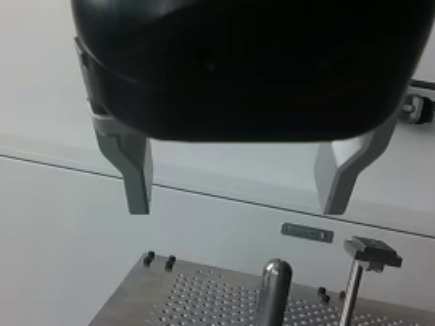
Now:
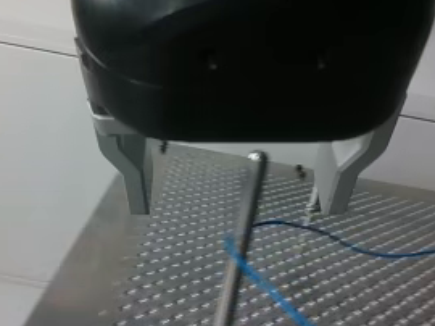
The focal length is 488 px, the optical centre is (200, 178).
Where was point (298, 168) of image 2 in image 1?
[322, 291]
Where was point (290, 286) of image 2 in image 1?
out of view
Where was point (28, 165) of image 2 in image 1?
[29, 283]
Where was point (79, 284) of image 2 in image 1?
out of view
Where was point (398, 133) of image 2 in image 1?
[425, 255]
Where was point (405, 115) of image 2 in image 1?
[430, 236]
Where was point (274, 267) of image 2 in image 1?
out of view
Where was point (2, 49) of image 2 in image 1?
[15, 164]
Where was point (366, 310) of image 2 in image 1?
out of view
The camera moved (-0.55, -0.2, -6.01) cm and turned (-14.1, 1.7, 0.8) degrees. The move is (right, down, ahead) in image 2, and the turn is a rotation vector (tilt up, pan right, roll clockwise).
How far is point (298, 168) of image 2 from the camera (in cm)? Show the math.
In image 1: (322, 291)
Lens distortion: small
Corrected for the turn = (322, 291) rotated by (14.1, -1.7, -0.8) degrees = (304, 167)
Parallax in x = 304 − 298 = 6 px, too small to triangulate
Estimated depth ≈ 75.3 cm
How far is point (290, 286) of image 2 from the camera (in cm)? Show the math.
In image 1: out of view, so can't triangulate
Estimated depth ≈ 44.0 cm
